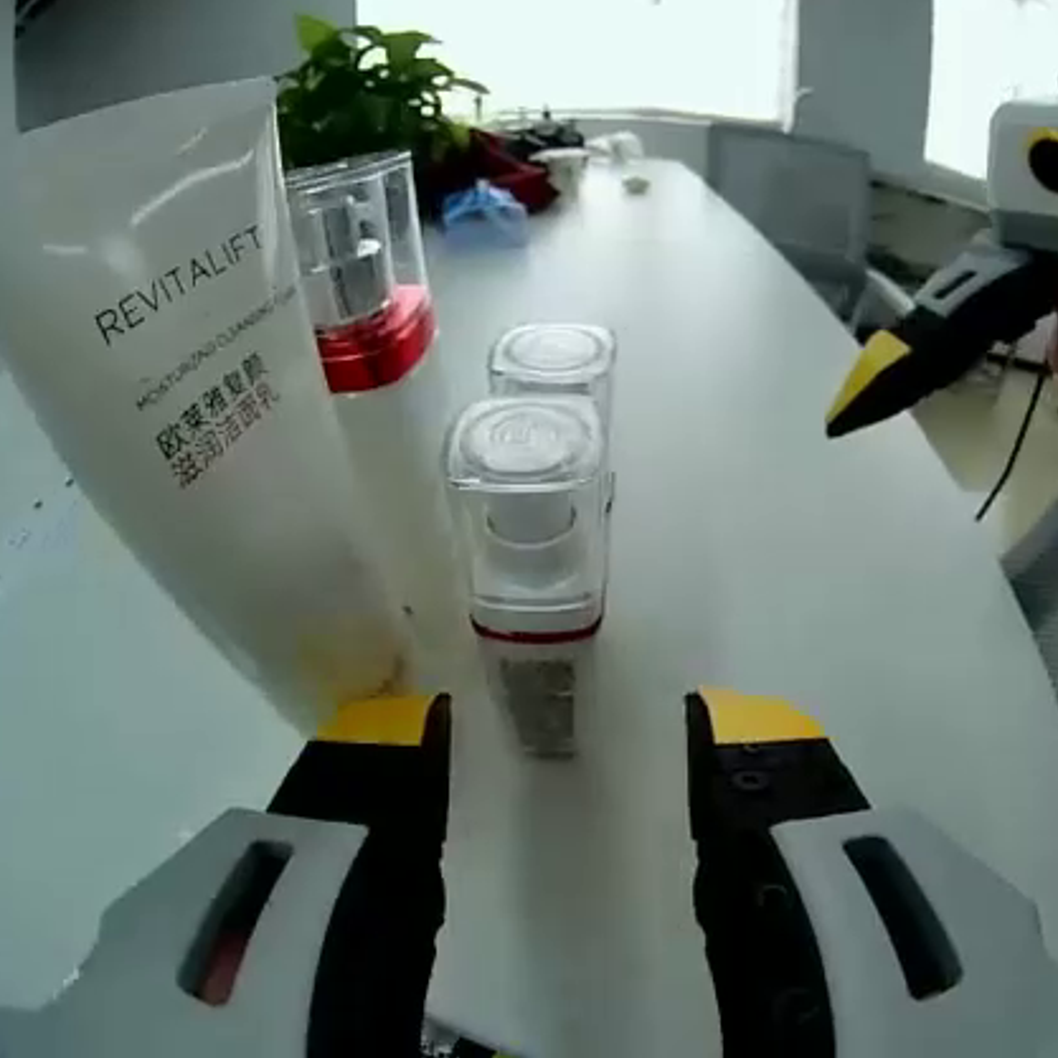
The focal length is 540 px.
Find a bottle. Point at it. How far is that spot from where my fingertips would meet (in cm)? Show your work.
Where the fingertips would meet: pixel (543, 674), depth ~ 12.4 cm
Bottle: pixel (526, 457), depth ~ 8.9 cm
Forward = object depth - fingertip depth = 8.9 - 12.4 = -3.5 cm
Right of the fingertips ~ -0.2 cm
Down from the fingertips ~ -5.2 cm
Straight-line distance = sqrt(forward**2 + right**2 + down**2) = sqrt((-3.5)**2 + (-0.2)**2 + (-5.2)**2) = 6.3 cm
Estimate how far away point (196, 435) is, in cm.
5.8
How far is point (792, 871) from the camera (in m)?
0.05
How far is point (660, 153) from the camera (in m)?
1.82
